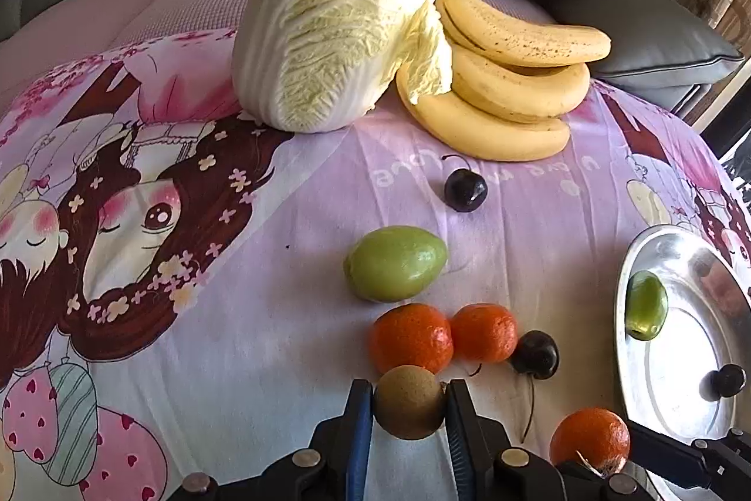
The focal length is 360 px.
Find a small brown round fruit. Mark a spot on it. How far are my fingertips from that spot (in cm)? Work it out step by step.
Where the fingertips would meet: at (404, 392), depth ≈ 13.1 cm
Small brown round fruit: at (410, 403), depth ≈ 11.2 cm
Ahead = object depth − fingertip depth = 11.2 − 13.1 = -1.9 cm
Right of the fingertips ≈ 0.2 cm
Down from the fingertips ≈ -0.1 cm
Distance = √(ahead² + right² + down²) = √((-1.9)² + 0.2² + (-0.1)²) = 1.9 cm
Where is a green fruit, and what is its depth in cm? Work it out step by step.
Location: (394, 262)
Opposite edges: (344, 264), (445, 264)
Size in pixels = 445 − 344 = 101 px
Physical size ≈ 5.3 cm
Distance = focal length × physical size / size in pixels = 360 × 5.3 / 101 = 18.9 cm
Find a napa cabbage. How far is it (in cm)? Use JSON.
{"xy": [336, 12], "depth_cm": 13.4}
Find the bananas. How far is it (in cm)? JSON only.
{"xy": [512, 70], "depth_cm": 22.2}
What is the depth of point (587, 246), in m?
0.241
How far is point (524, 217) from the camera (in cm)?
24.0
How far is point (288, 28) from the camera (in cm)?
14.1
